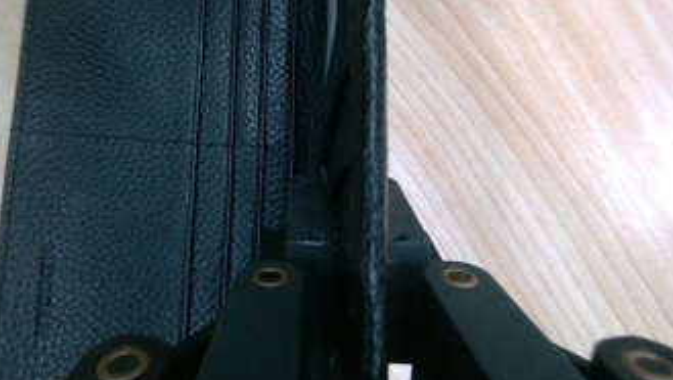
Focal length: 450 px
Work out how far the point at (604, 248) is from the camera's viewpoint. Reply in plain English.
Relative to the camera, the point at (604, 248) sits at a depth of 0.182 meters.
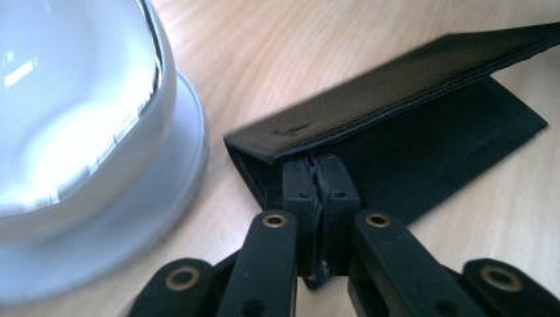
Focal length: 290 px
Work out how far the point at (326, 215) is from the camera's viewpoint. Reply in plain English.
Relative to the camera, the point at (326, 215) sits at a depth of 0.079 meters.
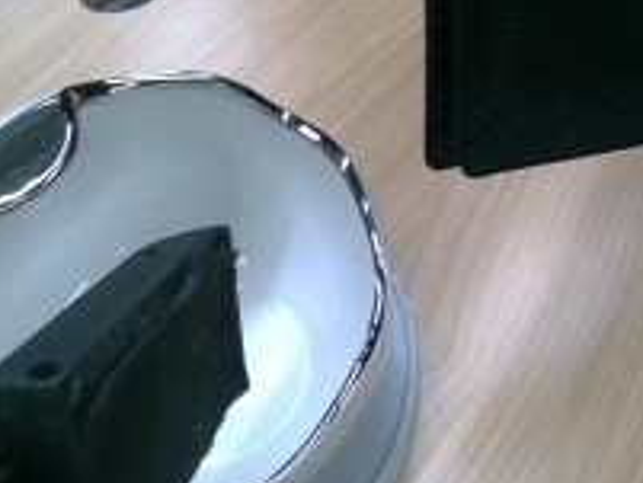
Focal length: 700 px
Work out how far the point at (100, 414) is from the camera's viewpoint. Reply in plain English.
Relative to the camera, the point at (100, 414) sits at a depth of 0.071 meters.
